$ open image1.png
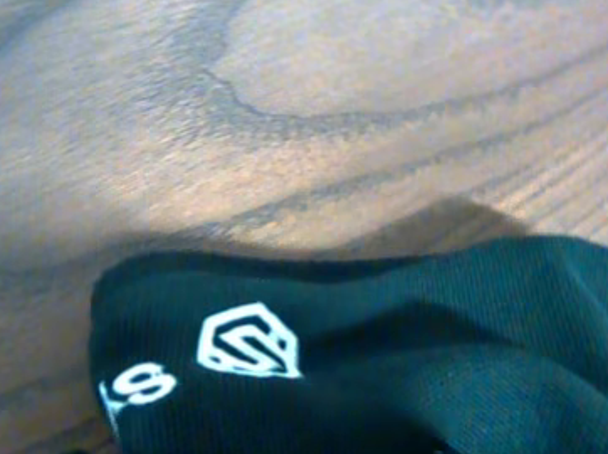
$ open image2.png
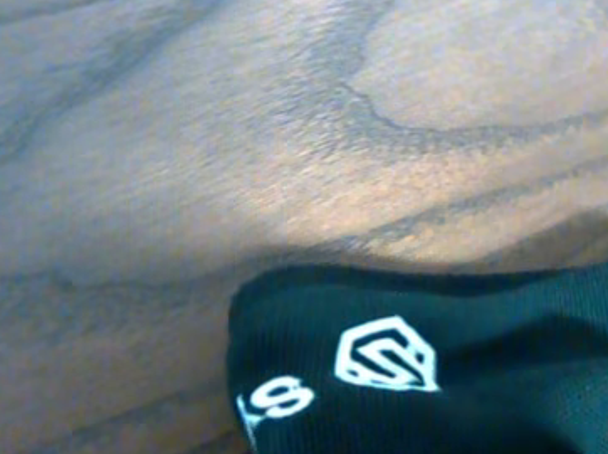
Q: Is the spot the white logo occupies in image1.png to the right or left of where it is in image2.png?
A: Left
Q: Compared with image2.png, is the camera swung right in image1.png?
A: Yes
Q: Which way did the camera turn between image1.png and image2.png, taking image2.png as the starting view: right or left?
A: Right
